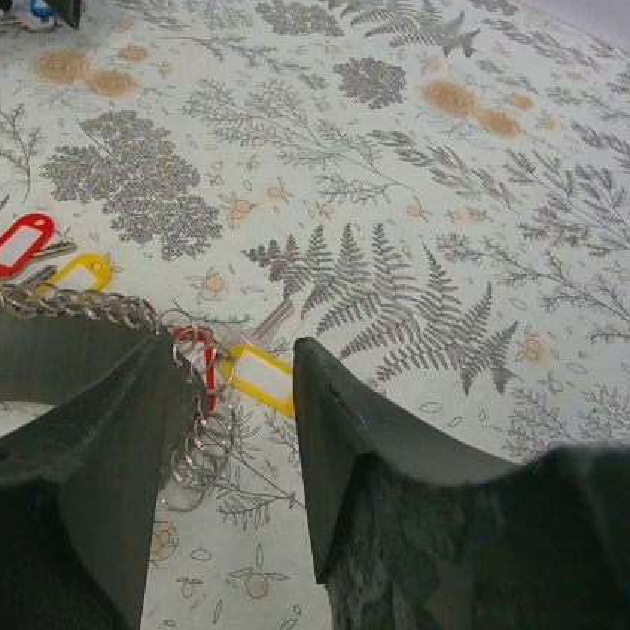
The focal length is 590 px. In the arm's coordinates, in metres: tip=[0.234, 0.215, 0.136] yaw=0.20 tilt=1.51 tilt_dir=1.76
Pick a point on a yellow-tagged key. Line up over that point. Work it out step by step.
Yellow-tagged key: pixel (261, 377)
Where the gripper would land: (209, 498)
Gap right in the image ≈ 0.024 m
Gap up in the image ≈ 0.057 m
Image right, in the arm's axes = (cos(yaw), sin(yaw)) = (cos(0.20), sin(0.20)) = (0.980, 0.199)
Image up, in the arm's axes = (-sin(yaw), cos(yaw)) = (-0.199, 0.980)
Move = gap right × image right + gap up × image up = 0.024 × (0.980, 0.199) + 0.057 × (-0.199, 0.980) = (0.012, 0.061) m
Goal = tip + move = (0.234, 0.215) + (0.012, 0.061) = (0.246, 0.276) m
Distance to move = √(0.012² + 0.061²) = 0.062 m
Lined up already (within 0.02 m)? 0.062 ≥ 0.02, so no
